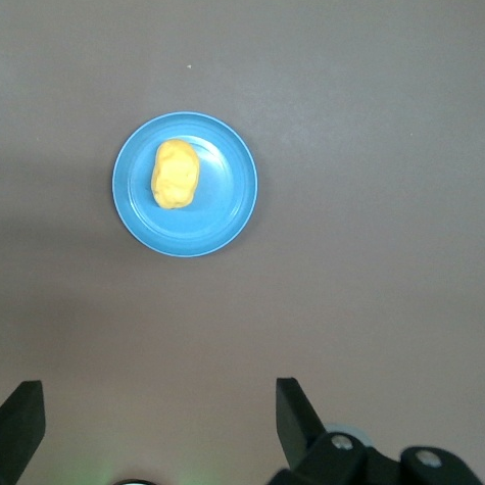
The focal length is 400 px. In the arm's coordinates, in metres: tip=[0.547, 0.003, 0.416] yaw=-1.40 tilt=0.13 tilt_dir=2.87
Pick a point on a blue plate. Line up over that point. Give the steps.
Blue plate: at (194, 230)
Where the gripper would land: (192, 216)
Offset right in the image ≈ 0.004 m
Offset up in the image ≈ -0.020 m
Image right, in the arm's axes = (cos(yaw), sin(yaw)) = (cos(-1.40), sin(-1.40)) = (0.170, -0.985)
Image up, in the arm's axes = (-sin(yaw), cos(yaw)) = (0.985, 0.170)
Move = offset right × image right + offset up × image up = 0.004 × (0.170, -0.985) + (-0.020) × (0.985, 0.170) = (-0.019, -0.007) m
Target = tip + move = (0.547, 0.003) + (-0.019, -0.007) = (0.528, -0.004) m
Length of the move = √((-0.019)² + (-0.007)²) = 0.02025 m
Lined up before the move (within 0.02 m)? 0.02025 ≥ 0.02, so no
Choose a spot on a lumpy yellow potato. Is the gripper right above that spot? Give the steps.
Lumpy yellow potato: at (176, 174)
Where the gripper would land: (192, 216)
Offset right in the image ≈ -0.020 m
Offset up in the image ≈ 0.063 m
Image right, in the arm's axes = (cos(yaw), sin(yaw)) = (cos(-1.40), sin(-1.40)) = (0.170, -0.985)
Image up, in the arm's axes = (-sin(yaw), cos(yaw)) = (0.985, 0.170)
Move = offset right × image right + offset up × image up = -0.020 × (0.170, -0.985) + 0.063 × (0.985, 0.170) = (0.059, 0.030) m
Target = tip + move = (0.547, 0.003) + (0.059, 0.030) = (0.606, 0.033) m
Length of the move = √(0.059² + 0.030²) = 0.066 m
Lined up (within 0.02 m)? 0.066 ≥ 0.02, so no
